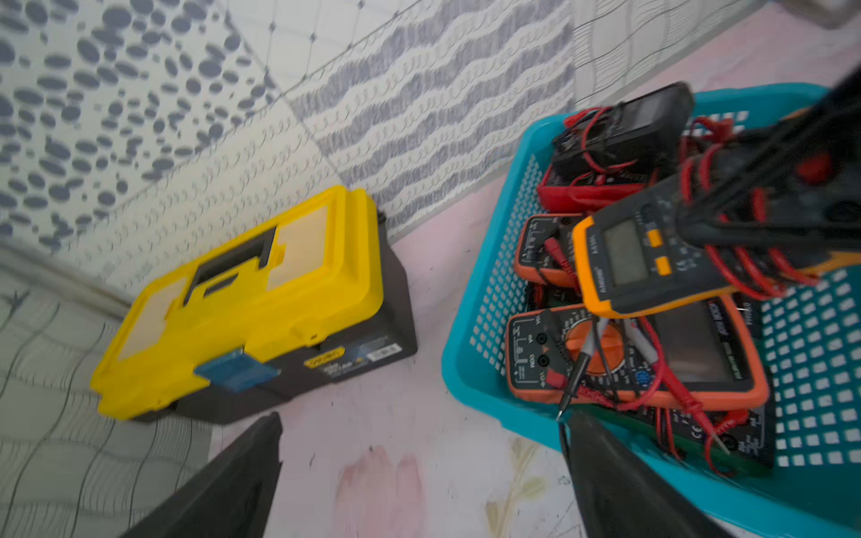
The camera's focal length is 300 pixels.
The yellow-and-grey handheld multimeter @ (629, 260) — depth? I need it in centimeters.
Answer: 17.9 centimeters.
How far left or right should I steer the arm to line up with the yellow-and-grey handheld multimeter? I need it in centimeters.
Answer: 12.1 centimeters right.
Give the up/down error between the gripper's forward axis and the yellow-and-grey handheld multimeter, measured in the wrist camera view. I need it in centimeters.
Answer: 0.8 centimeters up.
